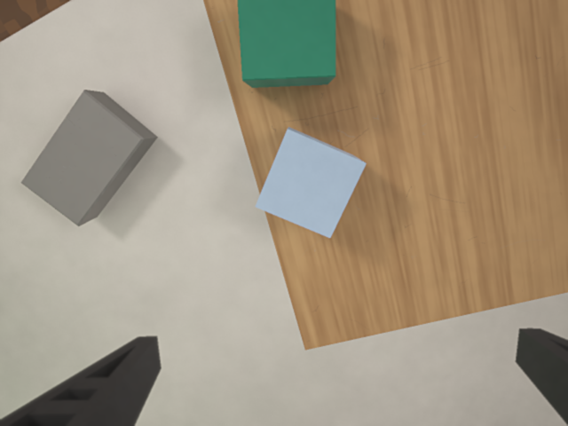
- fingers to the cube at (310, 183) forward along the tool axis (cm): 14
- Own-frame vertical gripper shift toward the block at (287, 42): up
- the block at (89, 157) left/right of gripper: left
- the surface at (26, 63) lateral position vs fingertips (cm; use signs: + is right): -19
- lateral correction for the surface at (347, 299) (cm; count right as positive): +3
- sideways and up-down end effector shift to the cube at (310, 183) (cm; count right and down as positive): [+0, -2]
